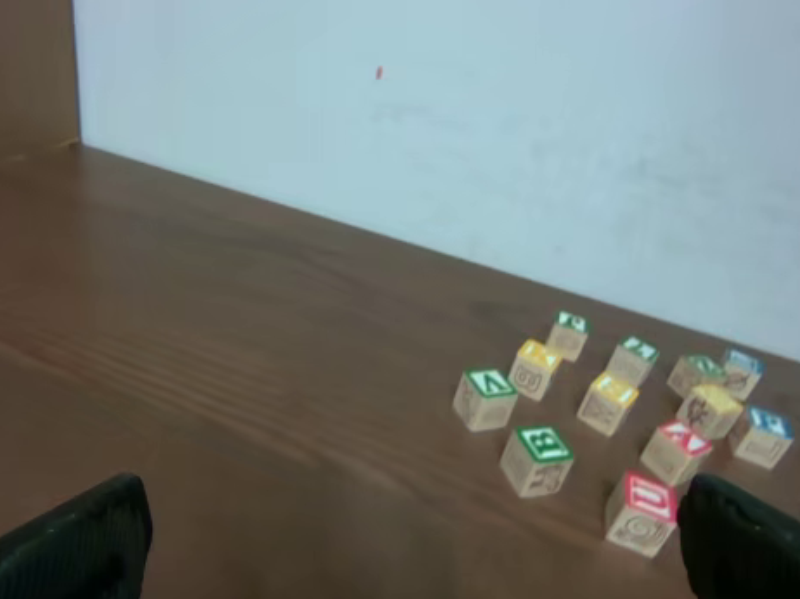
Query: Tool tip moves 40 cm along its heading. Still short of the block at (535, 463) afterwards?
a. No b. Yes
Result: a.
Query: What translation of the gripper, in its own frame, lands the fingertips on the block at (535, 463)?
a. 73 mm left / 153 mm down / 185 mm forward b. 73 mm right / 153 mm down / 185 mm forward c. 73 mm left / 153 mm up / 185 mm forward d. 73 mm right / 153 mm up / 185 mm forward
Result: b.
